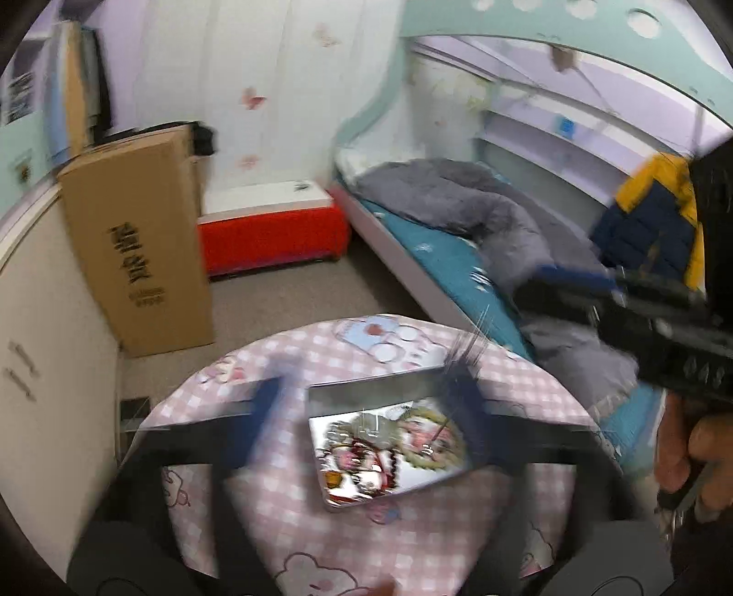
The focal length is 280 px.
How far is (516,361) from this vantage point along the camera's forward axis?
1.087ft

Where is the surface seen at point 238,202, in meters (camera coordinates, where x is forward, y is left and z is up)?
(1.241, 0.632, 0.393)

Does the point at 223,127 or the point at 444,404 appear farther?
the point at 223,127

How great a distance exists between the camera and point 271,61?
1.03 meters

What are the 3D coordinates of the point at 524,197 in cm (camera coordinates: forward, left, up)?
(131.7, -84.0, 46.1)

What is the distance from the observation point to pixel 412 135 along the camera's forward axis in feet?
5.50

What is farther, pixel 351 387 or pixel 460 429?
pixel 460 429

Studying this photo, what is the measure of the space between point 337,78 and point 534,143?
1332 mm

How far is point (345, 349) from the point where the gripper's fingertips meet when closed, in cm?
18.4

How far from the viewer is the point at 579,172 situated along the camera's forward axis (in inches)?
50.57

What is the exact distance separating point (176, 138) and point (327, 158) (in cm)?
105.4

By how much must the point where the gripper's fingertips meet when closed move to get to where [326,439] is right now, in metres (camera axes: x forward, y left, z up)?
(0.091, 0.037, -0.103)

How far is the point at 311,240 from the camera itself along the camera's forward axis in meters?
1.43

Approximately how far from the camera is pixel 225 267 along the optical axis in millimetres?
1271

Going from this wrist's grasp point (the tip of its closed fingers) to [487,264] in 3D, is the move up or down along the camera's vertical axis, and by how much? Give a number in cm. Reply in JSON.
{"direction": "up", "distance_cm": 10.8}

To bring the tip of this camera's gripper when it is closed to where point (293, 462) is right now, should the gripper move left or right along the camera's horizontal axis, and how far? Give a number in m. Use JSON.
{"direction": "left", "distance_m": 0.064}

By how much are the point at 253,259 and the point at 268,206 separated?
27.3cm

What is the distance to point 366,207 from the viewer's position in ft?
4.35

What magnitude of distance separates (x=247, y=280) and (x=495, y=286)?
1177mm

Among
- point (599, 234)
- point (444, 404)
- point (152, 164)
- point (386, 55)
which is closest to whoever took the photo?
point (444, 404)

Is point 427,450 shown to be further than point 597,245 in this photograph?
No

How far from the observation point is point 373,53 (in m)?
1.20

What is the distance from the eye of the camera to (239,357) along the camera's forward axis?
273 mm

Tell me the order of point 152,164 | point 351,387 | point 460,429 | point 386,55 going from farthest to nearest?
point 386,55, point 152,164, point 460,429, point 351,387

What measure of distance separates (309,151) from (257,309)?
0.92 metres

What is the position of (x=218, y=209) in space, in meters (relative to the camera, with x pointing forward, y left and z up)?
(1.162, 0.700, 0.343)

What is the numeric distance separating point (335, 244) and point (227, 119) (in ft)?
2.98
